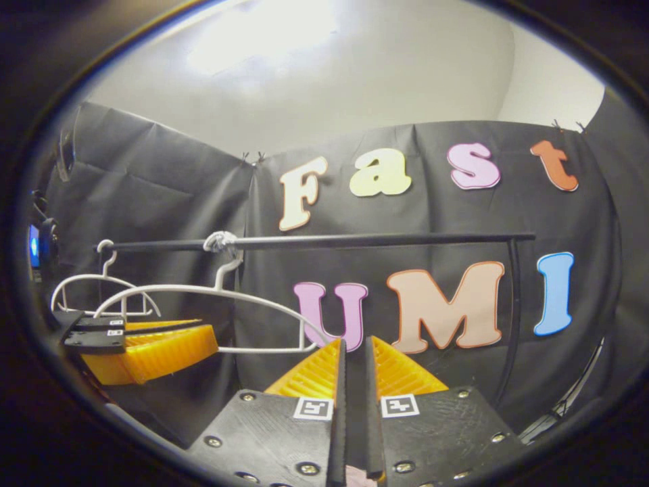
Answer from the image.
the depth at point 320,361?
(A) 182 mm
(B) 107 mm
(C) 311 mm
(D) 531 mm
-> B
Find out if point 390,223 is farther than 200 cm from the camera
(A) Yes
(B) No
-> B
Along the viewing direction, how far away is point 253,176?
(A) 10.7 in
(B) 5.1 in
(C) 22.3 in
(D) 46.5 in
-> D
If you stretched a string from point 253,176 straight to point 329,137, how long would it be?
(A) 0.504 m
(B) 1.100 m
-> A
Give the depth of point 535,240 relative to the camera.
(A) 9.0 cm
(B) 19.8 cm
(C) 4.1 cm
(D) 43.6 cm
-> D
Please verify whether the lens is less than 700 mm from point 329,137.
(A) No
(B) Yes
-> A
